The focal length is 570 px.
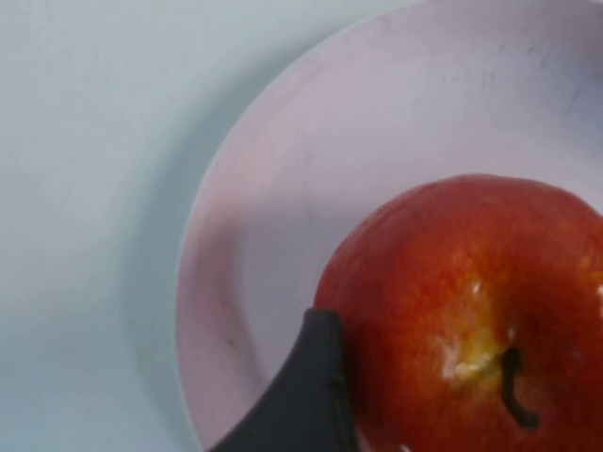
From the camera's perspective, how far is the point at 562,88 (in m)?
0.186

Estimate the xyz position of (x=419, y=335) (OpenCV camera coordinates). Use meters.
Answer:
(0.021, 0.017, 0.096)

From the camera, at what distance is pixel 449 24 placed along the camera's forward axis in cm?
18.4

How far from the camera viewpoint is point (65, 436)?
0.211 m

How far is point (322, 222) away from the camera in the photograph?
0.651ft

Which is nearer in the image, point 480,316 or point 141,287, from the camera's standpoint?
point 480,316

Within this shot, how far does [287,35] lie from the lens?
0.671ft

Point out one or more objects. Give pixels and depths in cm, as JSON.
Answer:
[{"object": "apple", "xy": [471, 292], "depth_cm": 9.9}, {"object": "pink plate", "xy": [282, 187], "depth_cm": 19.7}]

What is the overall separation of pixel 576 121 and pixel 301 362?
0.146 meters

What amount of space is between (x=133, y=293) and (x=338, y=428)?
15.6 cm

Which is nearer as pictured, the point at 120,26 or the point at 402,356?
the point at 402,356

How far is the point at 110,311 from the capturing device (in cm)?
21.0

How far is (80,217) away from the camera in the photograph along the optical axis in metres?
0.213

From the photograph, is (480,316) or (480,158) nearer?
(480,316)

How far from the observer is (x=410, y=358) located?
3.76 inches

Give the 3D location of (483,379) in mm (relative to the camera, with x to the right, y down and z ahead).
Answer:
(31, 25, 96)

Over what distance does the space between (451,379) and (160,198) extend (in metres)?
0.142
